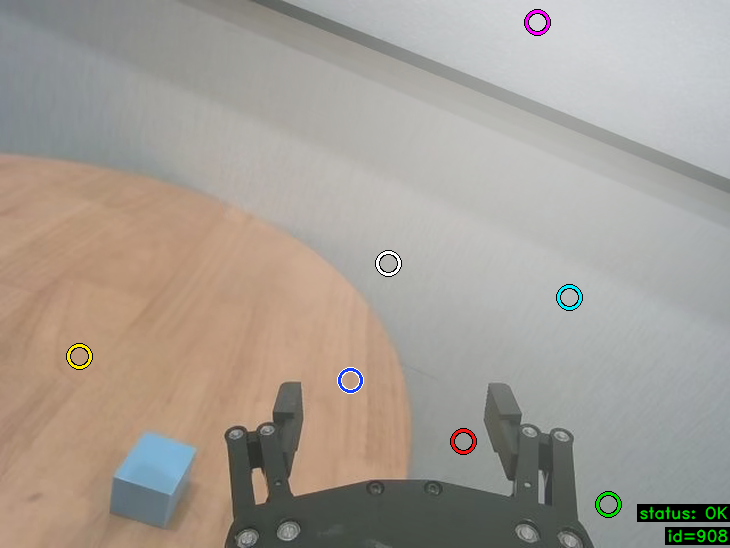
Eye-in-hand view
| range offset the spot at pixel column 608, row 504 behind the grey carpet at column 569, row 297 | 0.098 m |
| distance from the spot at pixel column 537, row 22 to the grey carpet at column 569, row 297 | 0.295 m |
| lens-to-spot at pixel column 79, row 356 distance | 0.310 m |
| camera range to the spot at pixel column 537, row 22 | 0.422 m |
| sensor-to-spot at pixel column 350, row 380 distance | 0.381 m |
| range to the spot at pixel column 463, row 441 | 0.647 m |
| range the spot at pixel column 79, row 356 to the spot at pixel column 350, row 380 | 0.202 m |
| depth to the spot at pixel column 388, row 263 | 0.571 m |
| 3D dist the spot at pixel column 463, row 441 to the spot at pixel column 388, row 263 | 0.288 m |
